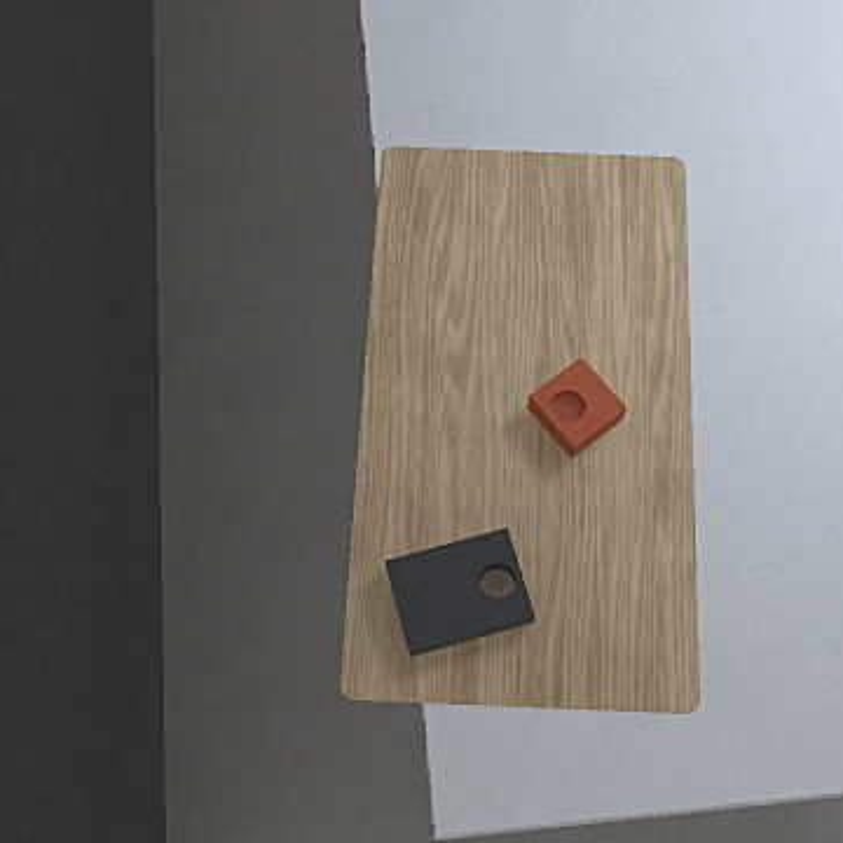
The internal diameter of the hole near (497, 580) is 3.1 centimeters.
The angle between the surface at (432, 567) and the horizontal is 0°.
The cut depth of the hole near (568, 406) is 0.9 centimeters.
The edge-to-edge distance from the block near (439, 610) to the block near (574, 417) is 9.2 centimeters.
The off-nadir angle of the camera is 22°.
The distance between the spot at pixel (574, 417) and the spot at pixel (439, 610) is 21.1 centimeters.
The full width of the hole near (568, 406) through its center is 3.1 centimeters.
